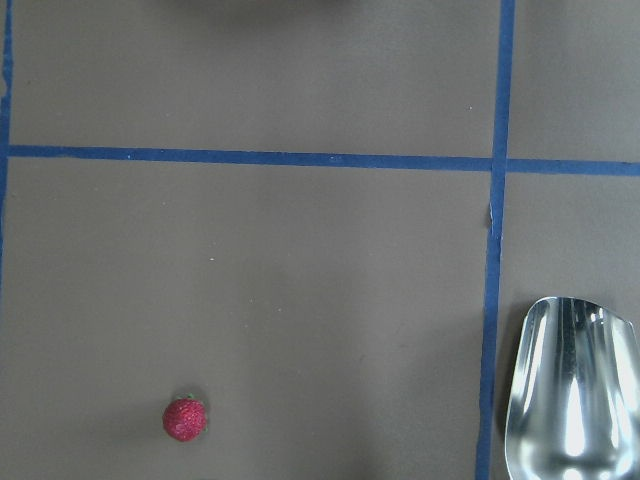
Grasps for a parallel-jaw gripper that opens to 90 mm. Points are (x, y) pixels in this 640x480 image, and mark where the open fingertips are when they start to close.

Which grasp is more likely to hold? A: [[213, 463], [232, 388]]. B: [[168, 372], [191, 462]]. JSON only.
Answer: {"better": "B", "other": "misses"}

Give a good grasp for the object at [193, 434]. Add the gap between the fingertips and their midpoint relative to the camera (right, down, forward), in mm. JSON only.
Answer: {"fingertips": [[166, 389], [211, 440]], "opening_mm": 53, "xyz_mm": [-103, 139, 362]}

